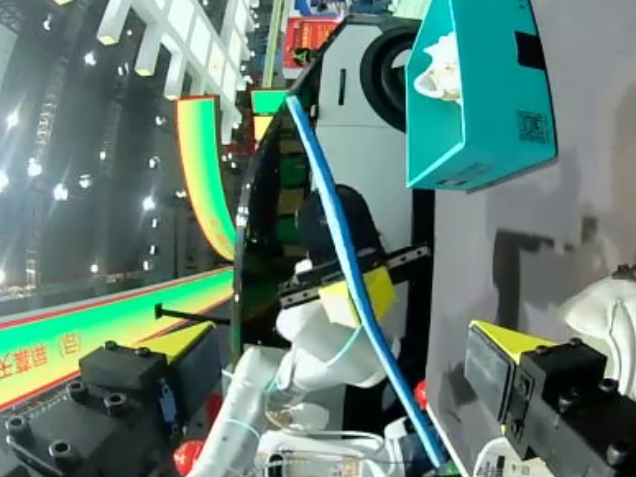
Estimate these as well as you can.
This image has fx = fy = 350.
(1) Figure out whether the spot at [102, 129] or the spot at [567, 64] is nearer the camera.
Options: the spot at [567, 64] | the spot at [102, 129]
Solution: the spot at [567, 64]
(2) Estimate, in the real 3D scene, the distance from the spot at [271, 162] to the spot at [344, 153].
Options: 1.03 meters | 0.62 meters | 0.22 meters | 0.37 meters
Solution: 0.62 meters
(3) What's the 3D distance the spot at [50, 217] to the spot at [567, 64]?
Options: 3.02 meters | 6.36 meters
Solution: 6.36 meters
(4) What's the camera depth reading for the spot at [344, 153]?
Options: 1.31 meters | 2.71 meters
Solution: 2.71 meters
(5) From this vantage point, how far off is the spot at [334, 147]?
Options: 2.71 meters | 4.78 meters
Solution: 2.71 meters
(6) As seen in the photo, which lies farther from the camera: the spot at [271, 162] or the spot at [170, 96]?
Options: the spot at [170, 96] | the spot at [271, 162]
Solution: the spot at [170, 96]
